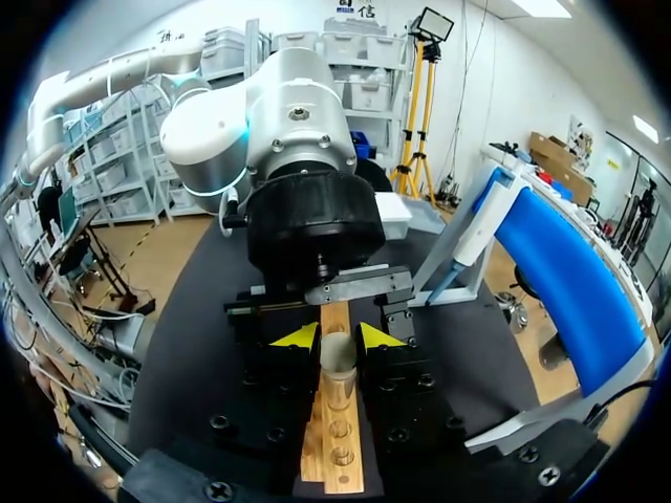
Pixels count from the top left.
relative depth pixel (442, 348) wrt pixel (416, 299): -7 centimetres.
